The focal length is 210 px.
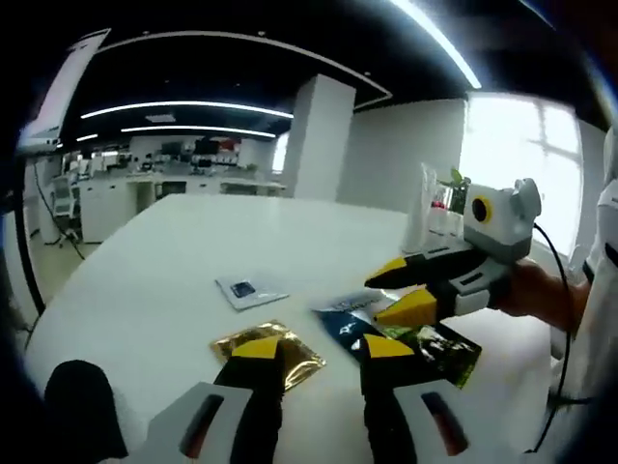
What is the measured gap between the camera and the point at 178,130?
3.847 metres

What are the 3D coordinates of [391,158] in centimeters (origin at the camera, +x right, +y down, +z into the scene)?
(112.1, -132.5, 282.5)

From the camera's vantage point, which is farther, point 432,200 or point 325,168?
point 325,168

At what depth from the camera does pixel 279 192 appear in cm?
264.8

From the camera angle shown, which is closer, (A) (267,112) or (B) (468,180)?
(B) (468,180)

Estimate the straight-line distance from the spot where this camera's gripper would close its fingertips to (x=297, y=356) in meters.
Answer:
0.035

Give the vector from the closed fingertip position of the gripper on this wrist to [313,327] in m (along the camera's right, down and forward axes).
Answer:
(-0.002, 0.021, 0.044)

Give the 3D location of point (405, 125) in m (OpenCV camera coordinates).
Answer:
(1.313, -1.809, 2.543)

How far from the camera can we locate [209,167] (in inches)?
161.76

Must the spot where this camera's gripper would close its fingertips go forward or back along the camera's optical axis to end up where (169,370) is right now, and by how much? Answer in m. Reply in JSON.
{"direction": "back", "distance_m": 0.037}

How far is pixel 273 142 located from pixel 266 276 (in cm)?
552.2

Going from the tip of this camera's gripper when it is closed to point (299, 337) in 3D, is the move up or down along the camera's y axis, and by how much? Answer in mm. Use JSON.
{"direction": "down", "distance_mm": 25}

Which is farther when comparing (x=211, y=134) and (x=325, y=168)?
(x=211, y=134)

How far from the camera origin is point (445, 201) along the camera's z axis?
32.9 cm

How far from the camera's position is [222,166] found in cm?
435.6

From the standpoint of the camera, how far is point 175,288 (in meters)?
0.172

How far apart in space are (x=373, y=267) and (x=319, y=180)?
266.8cm

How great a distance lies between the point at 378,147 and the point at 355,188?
83.5 centimetres

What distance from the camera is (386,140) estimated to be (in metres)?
2.870

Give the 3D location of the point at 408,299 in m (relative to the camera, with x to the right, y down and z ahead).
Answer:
(0.072, 0.044, 0.148)

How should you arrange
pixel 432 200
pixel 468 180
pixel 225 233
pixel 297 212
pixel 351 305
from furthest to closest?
pixel 468 180 → pixel 297 212 → pixel 225 233 → pixel 432 200 → pixel 351 305

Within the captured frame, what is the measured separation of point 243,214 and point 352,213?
0.547 m

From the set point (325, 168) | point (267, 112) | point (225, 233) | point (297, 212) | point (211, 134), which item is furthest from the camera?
point (211, 134)

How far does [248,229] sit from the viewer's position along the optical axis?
40.9cm

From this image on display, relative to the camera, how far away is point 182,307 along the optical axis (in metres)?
0.150

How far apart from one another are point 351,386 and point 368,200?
132.68 inches

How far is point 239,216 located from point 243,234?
165mm
